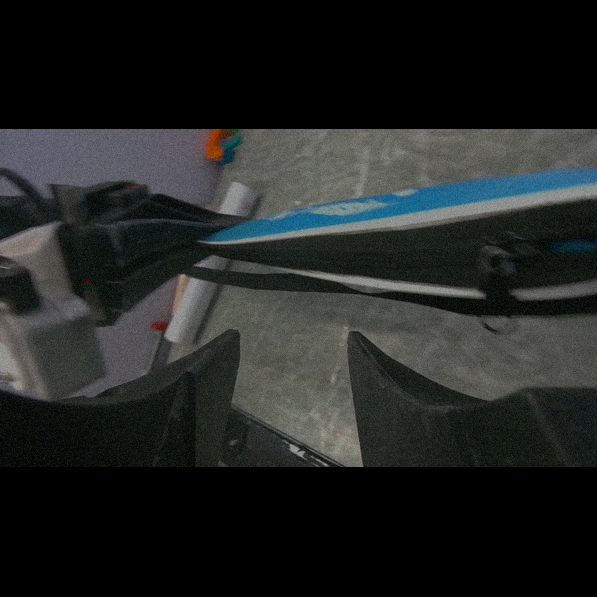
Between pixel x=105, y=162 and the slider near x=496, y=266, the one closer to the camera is the slider near x=496, y=266.
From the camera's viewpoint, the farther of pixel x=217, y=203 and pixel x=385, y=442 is pixel x=217, y=203.
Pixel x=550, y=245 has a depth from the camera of 8 cm.
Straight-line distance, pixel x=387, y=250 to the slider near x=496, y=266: 3 cm.
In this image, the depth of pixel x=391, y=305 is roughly 46 cm.
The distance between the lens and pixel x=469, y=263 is 9 cm.
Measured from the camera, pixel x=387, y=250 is 11 cm away.
